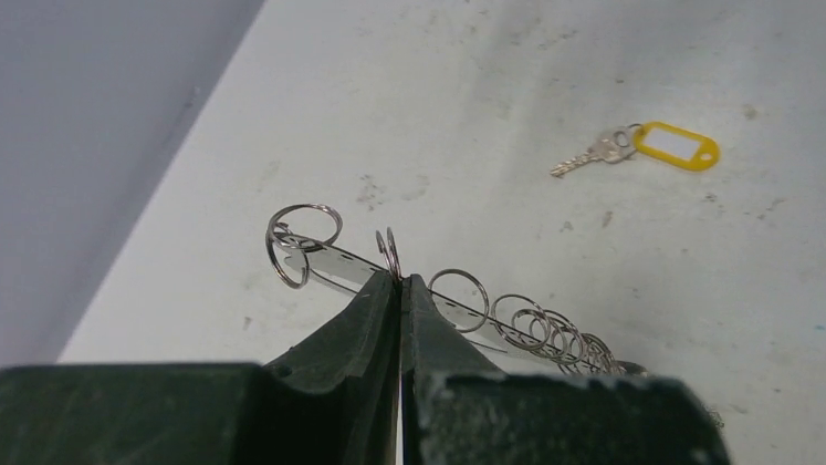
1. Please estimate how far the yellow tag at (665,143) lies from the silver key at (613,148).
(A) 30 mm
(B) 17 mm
A
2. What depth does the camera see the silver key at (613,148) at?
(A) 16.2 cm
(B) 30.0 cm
B
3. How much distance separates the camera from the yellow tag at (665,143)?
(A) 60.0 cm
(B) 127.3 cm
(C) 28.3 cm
C
